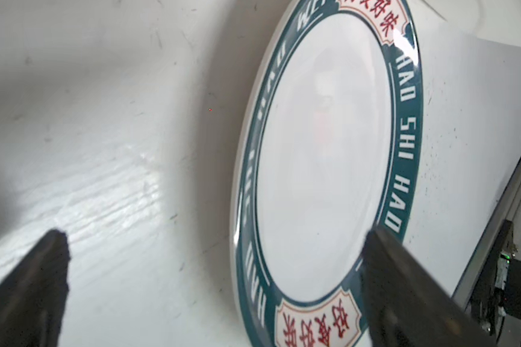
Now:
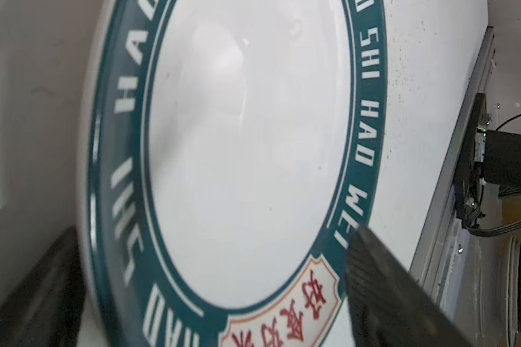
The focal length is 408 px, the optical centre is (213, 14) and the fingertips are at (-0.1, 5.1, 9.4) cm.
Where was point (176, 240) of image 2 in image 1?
[262, 222]
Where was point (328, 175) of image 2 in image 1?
[362, 227]
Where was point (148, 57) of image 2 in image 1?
[272, 90]
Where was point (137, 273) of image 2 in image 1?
[246, 226]
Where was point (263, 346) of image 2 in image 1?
[301, 335]
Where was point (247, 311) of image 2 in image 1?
[293, 303]
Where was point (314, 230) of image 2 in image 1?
[345, 269]
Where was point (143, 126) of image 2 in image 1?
[261, 134]
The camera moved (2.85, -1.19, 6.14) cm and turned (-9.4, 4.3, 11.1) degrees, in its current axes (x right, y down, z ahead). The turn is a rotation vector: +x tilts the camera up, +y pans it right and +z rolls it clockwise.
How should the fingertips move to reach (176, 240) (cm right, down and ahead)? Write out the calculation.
Same point in image 1: (262, 222)
Lens distortion: small
Corrected for the turn = (262, 222) rotated by (9.4, -4.3, -11.1) degrees = (259, 133)
Shift in y = 133 - 240 = -107 px
Pixels from centre = 133 - 14 = 119 px
Depth = (focal length × move down - pixels from centre × move ahead) / shift = (408 × (-1.19) - 119 × 6.14) / (-107) = (-485.52 - 730.66) / (-107) = -1216.18 / (-107) = 11.4 cm
Right of the camera ≈ -1.1 cm
Down from the camera ≈ 5.9 cm
Offset = (right, down, depth) - fingertips = (-1.1, 5.9, 11.4) - (-0.1, 5.1, 9.4) = (-1.0, 0.8, 2.0) cm
Would the fingertips close on that exact spot? maybe
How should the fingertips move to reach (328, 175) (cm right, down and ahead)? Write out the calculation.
Same point in image 1: (362, 227)
Lens distortion: small
Corrected for the turn = (362, 227) rotated by (9.4, -4.3, -11.1) degrees = (349, 118)
Shift in y = 118 - 175 = -57 px
Pixels from centre = 118 - 14 = 104 px
Depth = (focal length × move down - pixels from centre × move ahead) / shift = (408 × (-1.19) - 104 × 6.14) / (-57) = (-485.52 - 638.56) / (-57) = -1124.08 / (-57) = 19.7 cm
Right of the camera ≈ 5.5 cm
Down from the camera ≈ 7.3 cm
Offset = (right, down, depth) - fingertips = (5.5, 7.3, 19.7) - (-0.1, 5.1, 9.4) = (5.6, 2.2, 10.3) cm
Would the fingertips close on that exact spot? no
